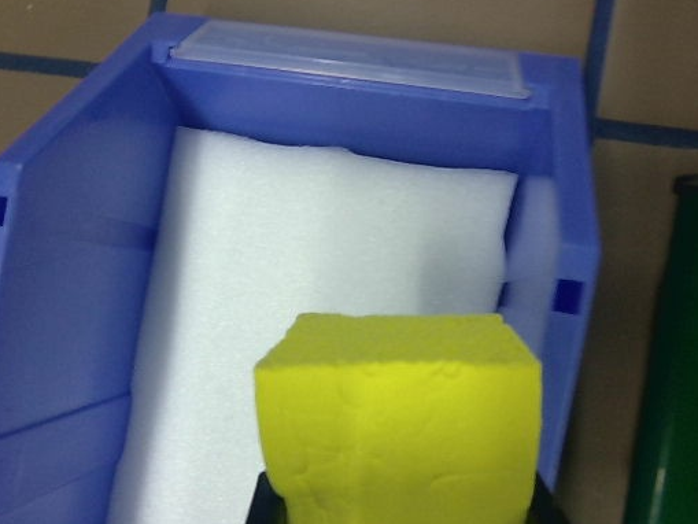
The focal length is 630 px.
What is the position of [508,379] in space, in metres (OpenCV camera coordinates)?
(0.033, 0.024, 0.132)

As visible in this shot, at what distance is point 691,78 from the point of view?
0.336 meters

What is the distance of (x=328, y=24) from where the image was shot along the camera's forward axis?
1.184 ft

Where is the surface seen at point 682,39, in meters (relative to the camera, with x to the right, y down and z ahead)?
(0.176, -0.118, 0.337)

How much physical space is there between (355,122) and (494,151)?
0.223 feet

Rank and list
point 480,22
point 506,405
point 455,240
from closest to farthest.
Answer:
point 506,405 < point 455,240 < point 480,22

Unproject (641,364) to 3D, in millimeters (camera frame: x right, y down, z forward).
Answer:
(146, 51, 317)

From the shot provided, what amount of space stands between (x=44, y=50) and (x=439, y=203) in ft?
0.835

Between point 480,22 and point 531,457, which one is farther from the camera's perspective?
point 480,22

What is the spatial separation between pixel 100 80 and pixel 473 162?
7.01 inches

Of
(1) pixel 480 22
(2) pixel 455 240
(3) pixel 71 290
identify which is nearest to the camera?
(3) pixel 71 290

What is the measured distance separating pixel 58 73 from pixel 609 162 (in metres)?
0.316

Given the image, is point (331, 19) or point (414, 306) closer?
point (414, 306)

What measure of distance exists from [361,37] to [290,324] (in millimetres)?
154

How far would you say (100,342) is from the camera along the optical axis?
30.1cm

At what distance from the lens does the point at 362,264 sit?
0.321 metres

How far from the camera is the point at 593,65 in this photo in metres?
0.340

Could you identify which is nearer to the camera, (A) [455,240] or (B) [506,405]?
(B) [506,405]

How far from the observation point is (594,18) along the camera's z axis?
1.122 ft

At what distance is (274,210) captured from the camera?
328 mm

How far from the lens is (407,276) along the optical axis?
0.318 meters

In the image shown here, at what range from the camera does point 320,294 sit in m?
0.322

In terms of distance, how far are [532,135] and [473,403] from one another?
190mm
